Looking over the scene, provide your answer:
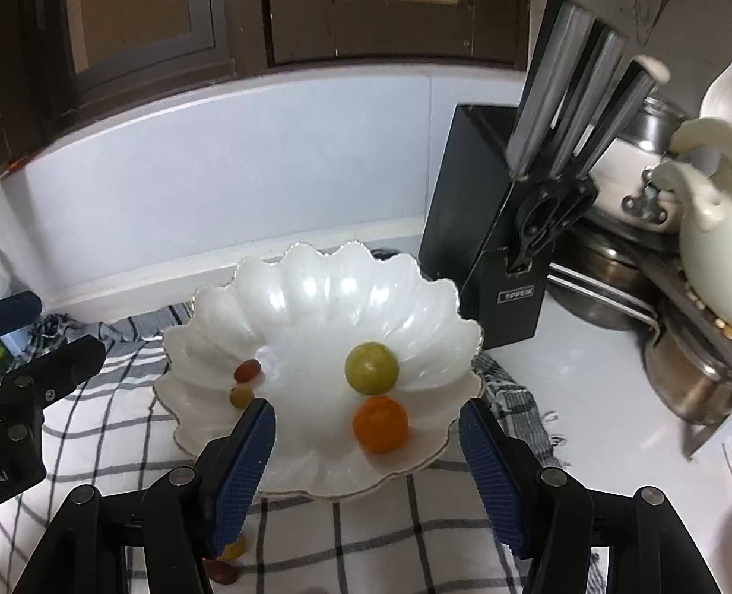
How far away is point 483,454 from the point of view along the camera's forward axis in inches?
3.59

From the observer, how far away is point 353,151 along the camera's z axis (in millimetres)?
399

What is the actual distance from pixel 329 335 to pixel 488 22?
18.20 inches

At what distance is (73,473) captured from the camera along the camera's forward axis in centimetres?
25.1

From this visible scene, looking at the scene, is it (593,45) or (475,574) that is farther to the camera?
(475,574)

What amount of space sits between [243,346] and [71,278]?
294 millimetres

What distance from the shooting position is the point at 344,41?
0.364 metres

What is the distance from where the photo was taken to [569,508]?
6.0 cm

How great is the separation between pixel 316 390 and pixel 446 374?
0.397 feet

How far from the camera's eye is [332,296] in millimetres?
403

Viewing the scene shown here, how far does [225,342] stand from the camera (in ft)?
1.175

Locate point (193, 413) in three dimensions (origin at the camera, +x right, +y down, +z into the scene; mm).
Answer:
(-145, 97, 272)

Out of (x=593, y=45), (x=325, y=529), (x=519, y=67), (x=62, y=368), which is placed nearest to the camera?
(x=62, y=368)

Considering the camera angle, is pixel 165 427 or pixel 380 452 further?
pixel 165 427

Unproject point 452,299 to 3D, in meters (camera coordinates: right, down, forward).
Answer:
(0.082, 0.002, 0.340)

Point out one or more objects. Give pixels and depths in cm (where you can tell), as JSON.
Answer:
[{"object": "round green fruit", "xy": [372, 368], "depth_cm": 30.6}, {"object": "black knife block", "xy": [493, 266], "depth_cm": 31.5}, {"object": "white scalloped bowl", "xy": [314, 289], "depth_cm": 40.4}, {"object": "green grape", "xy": [241, 396]}]

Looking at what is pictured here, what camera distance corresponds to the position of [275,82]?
0.341 meters

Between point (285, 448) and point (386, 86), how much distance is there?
1.241 ft
